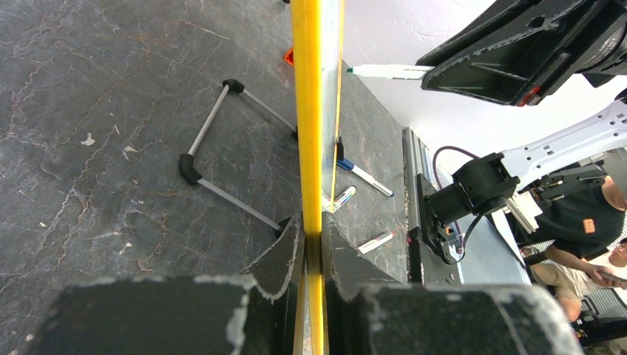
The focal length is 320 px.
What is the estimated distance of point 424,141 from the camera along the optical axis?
86.7 cm

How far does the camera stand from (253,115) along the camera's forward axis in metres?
0.358

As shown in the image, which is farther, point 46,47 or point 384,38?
point 384,38

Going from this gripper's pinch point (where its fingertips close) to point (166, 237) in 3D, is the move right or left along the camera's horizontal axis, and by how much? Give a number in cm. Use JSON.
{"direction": "left", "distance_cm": 9.9}

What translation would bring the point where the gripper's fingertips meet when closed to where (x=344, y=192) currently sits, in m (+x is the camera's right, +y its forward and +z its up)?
(0.034, 0.254, 0.001)

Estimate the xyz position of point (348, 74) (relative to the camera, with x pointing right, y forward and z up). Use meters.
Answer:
(0.065, 0.701, 0.229)

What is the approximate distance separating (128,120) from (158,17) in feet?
0.497

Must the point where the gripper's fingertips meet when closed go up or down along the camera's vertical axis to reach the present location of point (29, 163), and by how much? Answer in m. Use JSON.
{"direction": "up", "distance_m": 0.027}

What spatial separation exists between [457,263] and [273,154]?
1.344 feet

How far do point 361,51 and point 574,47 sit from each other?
56.3 cm

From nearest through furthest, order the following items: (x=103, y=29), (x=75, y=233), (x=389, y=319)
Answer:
(x=389, y=319), (x=75, y=233), (x=103, y=29)

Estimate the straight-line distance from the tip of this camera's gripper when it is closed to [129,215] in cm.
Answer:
12.9

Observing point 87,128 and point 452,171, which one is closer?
point 87,128

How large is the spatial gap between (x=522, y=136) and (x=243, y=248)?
0.822 meters

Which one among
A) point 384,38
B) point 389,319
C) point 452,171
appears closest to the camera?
point 389,319

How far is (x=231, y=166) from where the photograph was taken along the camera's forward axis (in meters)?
0.292

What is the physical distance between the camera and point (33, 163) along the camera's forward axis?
0.178m

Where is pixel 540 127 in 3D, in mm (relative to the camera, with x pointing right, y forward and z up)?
(551, 791, 128)

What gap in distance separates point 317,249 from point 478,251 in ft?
2.320

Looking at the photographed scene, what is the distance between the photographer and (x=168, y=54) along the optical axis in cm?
30.8

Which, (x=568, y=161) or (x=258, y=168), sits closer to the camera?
(x=258, y=168)

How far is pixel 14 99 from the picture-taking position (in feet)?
0.618

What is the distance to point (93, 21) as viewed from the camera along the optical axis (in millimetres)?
261

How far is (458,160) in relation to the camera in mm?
879

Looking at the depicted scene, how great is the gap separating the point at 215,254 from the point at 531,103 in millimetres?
275

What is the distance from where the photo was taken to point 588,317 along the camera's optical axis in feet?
9.566

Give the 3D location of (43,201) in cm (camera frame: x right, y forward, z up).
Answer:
(-15.0, 17.3, -1.2)
